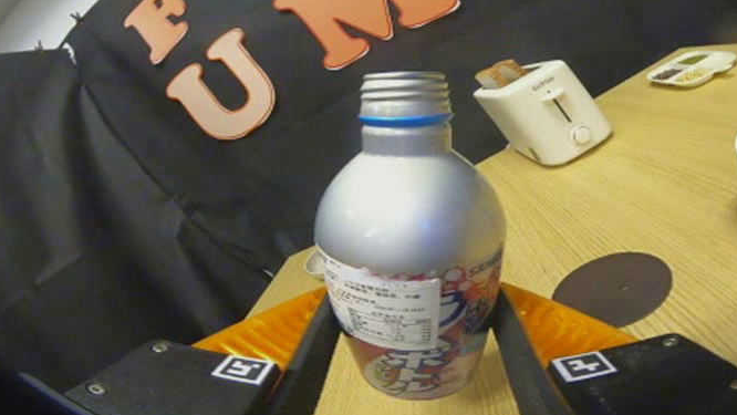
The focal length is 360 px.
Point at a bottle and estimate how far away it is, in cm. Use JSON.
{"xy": [411, 237], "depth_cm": 9.3}
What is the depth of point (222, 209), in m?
0.986
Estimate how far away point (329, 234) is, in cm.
10.4
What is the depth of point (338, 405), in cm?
24.8
